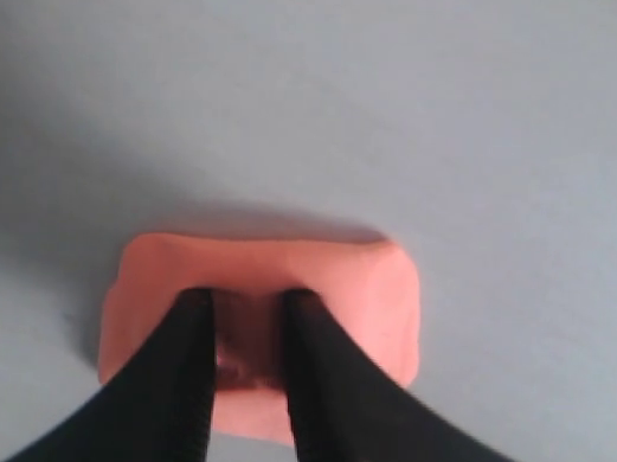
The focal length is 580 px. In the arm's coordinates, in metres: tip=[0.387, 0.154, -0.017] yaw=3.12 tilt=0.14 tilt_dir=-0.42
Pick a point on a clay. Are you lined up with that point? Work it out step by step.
Clay: at (371, 283)
Spot straight below the gripper: (252, 334)
Gap right in the picture ≈ 0.023 m
Gap up in the picture ≈ 0.013 m
Picture right, in the arm's axes = (cos(yaw), sin(yaw)) = (cos(3.12), sin(3.12)) = (-1.000, 0.022)
Picture up, in the arm's axes = (-sin(yaw), cos(yaw)) = (-0.022, -1.000)
Move = gap right × picture right + gap up × picture up = 0.023 × (-1.000, 0.022) + 0.013 × (-0.022, -1.000) = (-0.023, -0.012) m
Target = tip + move = (0.387, 0.154) + (-0.023, -0.012) = (0.364, 0.142) m
Length of the move = √((-0.023)² + (-0.012)²) = 0.026 m
Lined up (within 0.02 m)? 0.026 ≥ 0.02, so no
